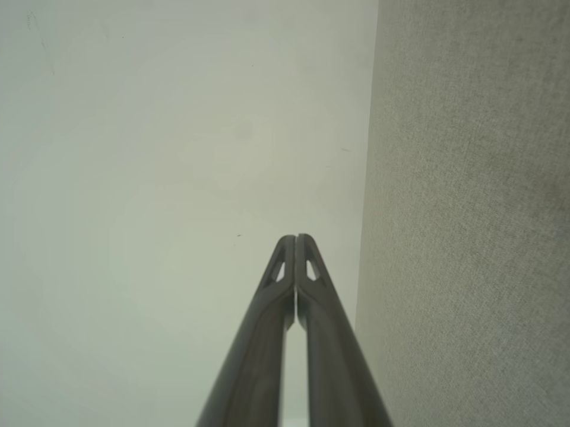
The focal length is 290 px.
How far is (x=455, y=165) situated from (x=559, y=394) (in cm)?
13.8

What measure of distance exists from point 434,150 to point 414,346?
17.7 cm

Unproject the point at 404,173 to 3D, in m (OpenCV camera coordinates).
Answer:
(0.115, -0.039, 0.275)

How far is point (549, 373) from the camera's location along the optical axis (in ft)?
0.394

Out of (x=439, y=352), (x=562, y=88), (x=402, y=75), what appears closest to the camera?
(x=562, y=88)

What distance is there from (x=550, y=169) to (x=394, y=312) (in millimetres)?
229

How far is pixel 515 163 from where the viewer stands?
0.457 ft

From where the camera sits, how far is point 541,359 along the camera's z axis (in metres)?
0.124

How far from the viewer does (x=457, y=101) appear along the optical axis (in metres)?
0.185

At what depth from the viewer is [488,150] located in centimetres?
15.7

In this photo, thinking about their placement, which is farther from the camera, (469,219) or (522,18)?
(469,219)

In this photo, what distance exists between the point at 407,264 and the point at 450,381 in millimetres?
105

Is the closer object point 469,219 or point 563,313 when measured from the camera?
point 563,313

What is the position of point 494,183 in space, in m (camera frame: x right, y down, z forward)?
(0.116, -0.017, 0.154)

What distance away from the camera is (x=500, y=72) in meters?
0.147

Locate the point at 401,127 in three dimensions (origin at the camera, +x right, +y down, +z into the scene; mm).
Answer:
(112, -83, 282)

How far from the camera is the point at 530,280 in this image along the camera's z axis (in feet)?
0.430

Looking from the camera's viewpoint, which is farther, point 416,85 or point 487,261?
point 416,85

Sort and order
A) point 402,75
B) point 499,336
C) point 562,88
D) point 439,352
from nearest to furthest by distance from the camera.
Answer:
point 562,88, point 499,336, point 439,352, point 402,75

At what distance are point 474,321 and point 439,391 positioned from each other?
8.6cm

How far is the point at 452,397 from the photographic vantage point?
195mm

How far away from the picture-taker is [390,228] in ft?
1.036

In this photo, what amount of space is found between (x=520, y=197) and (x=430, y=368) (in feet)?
0.545
